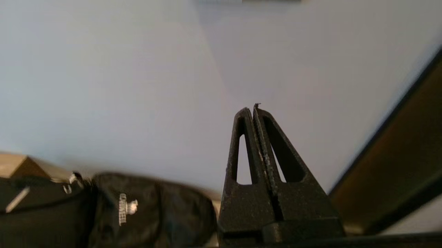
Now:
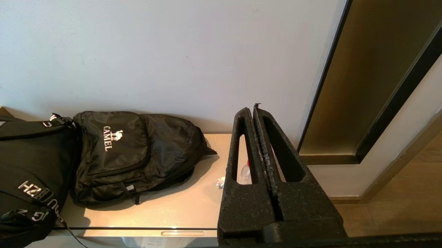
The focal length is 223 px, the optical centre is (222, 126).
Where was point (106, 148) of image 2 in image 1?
[120, 220]
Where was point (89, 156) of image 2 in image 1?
[102, 224]
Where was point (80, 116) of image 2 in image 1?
[98, 179]
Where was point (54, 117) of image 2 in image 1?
[74, 177]
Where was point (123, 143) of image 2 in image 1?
[136, 216]
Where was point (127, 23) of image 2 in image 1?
[155, 120]
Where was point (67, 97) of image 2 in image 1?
[89, 158]
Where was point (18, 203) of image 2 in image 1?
out of view
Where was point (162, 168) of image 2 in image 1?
[171, 246]
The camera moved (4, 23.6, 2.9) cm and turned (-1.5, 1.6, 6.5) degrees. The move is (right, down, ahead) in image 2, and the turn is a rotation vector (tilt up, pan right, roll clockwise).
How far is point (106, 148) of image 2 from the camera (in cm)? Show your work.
Match in image 1: (120, 220)
Lens distortion: small
Without the rotation = (120, 220) rotated by (1.5, -1.6, -6.5) degrees = (125, 226)
Disparity in y = 226 - 148 = 78 px
Pixels from centre = 226 - 126 = 100 px
Depth = (focal length × move down - pixels from centre × move ahead) / disparity = (223 × 23.6 - 100 × 2.9) / 78 = (5262.8 - 290) / 78 = 4972.8 / 78 = 63.8 cm
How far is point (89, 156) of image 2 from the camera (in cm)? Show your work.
Match in image 1: (102, 224)
Lens distortion: small
Without the rotation = (102, 224) rotated by (1.5, -1.6, -6.5) degrees = (107, 232)
Disparity in y = 232 - 156 = 76 px
Pixels from centre = 232 - 126 = 106 px
Depth = (focal length × move down - pixels from centre × move ahead) / disparity = (223 × 23.6 - 106 × 2.9) / 76 = (5262.8 - 307.4) / 76 = 4955.4 / 76 = 65.2 cm
